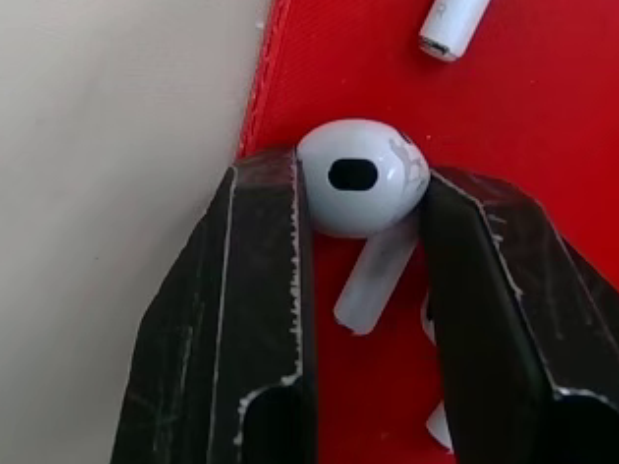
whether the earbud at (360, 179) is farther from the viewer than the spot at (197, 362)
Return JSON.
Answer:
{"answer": true}
